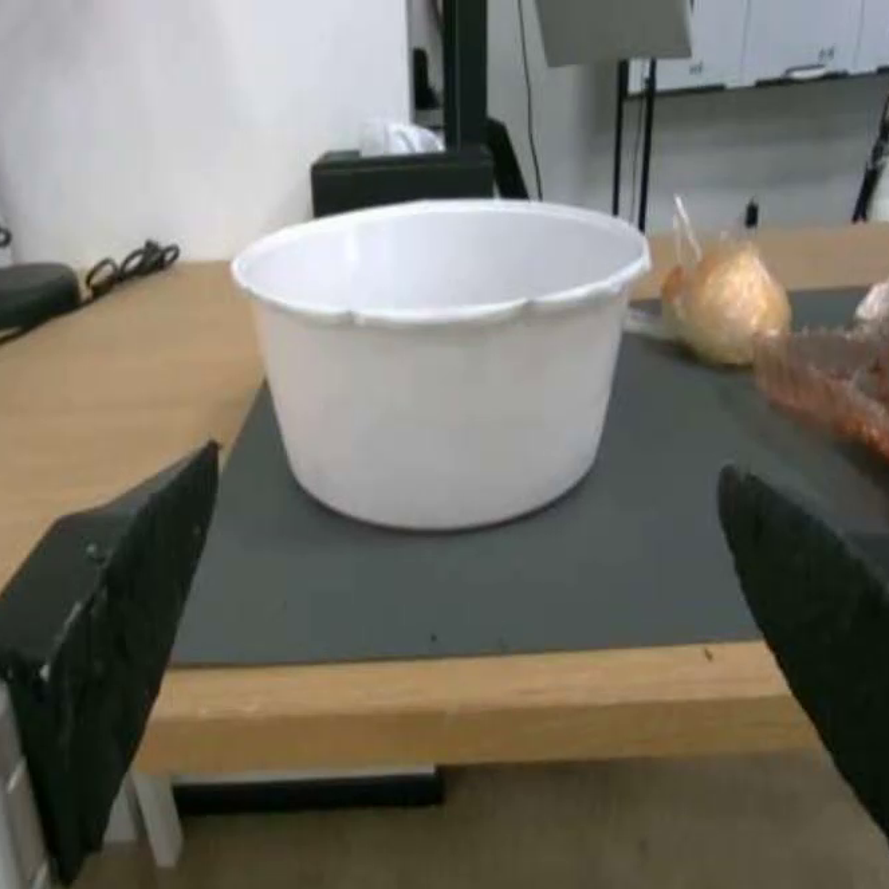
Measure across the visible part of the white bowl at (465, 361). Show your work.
Actual span ≈ 17.6 cm
Edge pixels: (271, 387), (619, 341)
Span in pixels = √((619 - 271)² + (387 - 341)²) = 351 px
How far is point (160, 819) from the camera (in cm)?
111.9
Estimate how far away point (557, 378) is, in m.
0.299
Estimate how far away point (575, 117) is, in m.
2.860
